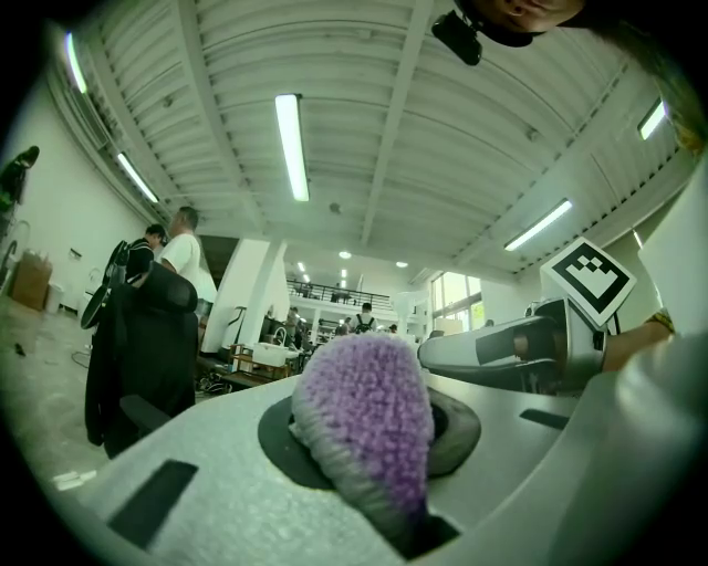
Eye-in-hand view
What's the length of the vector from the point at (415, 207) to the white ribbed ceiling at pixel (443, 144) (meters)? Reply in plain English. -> 0.97 m
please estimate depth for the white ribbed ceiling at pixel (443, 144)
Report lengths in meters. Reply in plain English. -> The camera is 1.35 m from the white ribbed ceiling at pixel (443, 144).
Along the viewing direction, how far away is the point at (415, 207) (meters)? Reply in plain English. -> Estimated at 2.26 m.
